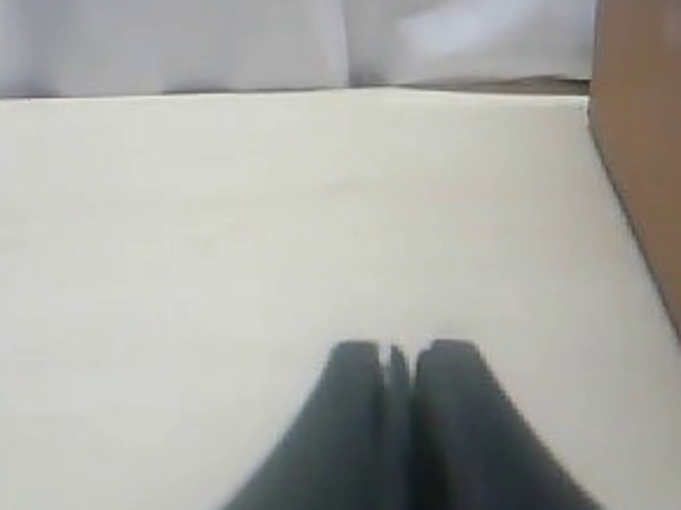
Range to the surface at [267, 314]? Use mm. 497 mm
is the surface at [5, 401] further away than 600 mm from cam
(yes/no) no
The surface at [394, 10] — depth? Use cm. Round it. 68 cm
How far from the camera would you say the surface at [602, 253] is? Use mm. 519 mm
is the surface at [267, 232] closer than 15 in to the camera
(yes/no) no
